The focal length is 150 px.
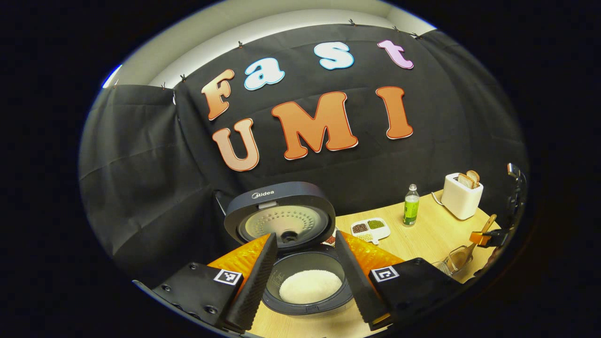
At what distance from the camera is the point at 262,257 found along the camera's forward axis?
0.094 metres

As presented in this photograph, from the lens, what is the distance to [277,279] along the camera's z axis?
323 millimetres

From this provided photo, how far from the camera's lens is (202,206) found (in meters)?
0.838

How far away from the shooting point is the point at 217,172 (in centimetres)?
93.5

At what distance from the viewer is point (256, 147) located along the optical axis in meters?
0.801

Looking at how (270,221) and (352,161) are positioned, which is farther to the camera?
(352,161)

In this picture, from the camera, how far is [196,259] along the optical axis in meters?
0.584

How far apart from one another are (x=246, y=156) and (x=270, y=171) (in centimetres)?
18.0

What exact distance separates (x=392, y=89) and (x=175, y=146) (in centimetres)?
134.1

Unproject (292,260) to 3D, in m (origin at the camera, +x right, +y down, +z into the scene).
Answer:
(-0.026, 0.295, 0.366)

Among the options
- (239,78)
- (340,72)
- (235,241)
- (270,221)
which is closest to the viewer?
(270,221)

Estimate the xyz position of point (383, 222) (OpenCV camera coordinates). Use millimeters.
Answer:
(388, 273, 594)

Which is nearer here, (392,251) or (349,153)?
(392,251)

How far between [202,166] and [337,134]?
0.926 meters

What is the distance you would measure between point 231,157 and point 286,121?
0.428 m

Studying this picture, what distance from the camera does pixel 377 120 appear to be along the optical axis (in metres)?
0.621

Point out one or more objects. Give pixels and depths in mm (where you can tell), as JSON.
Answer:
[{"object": "clear chopstick holder", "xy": [458, 260]}, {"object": "rice cooker", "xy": [300, 263], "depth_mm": 373}]

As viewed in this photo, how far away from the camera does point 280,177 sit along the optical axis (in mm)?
832
